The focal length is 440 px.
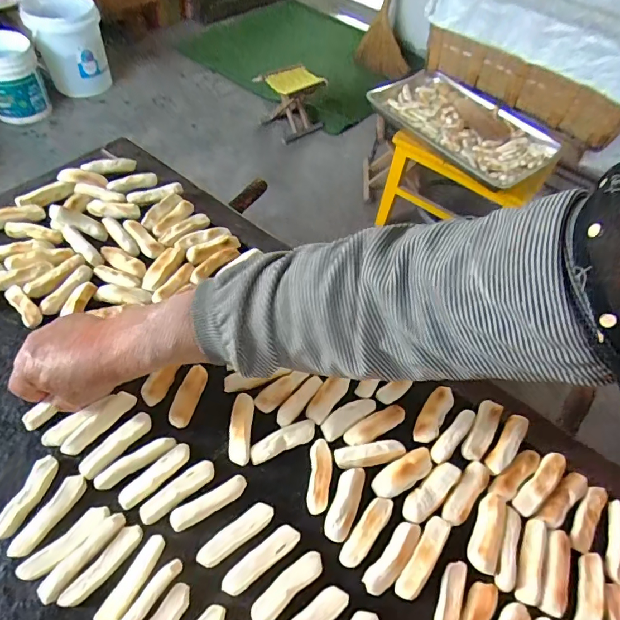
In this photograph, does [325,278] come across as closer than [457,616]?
Yes

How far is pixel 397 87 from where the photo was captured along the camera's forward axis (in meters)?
1.618

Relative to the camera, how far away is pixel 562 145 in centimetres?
152.5

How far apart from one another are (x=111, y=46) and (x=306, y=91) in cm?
98.8

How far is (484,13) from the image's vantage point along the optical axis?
153.7cm

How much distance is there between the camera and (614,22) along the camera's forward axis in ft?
4.350

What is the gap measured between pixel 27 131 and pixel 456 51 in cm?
188.3

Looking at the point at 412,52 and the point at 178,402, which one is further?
the point at 412,52

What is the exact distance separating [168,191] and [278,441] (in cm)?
37.8

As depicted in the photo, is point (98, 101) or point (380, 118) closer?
point (380, 118)

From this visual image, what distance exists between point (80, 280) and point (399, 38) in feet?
7.510

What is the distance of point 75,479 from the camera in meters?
0.384

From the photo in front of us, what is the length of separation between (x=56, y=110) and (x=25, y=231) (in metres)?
1.974

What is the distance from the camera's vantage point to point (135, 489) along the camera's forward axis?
1.250 ft

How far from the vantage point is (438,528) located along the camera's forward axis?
0.379 m

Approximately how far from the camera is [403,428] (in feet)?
1.512

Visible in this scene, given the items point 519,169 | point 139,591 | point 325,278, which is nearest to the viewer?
point 325,278

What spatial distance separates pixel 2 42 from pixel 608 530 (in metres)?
2.565

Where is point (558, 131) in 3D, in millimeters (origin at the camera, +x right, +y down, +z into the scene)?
(895, -641, 1572)

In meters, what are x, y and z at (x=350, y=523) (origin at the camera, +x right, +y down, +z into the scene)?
(0.035, 0.184, 0.377)

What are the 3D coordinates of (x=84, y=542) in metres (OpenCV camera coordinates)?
(-0.178, 0.184, 0.350)

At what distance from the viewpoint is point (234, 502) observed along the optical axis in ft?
1.259

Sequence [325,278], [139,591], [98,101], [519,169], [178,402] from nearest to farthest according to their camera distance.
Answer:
1. [325,278]
2. [139,591]
3. [178,402]
4. [519,169]
5. [98,101]
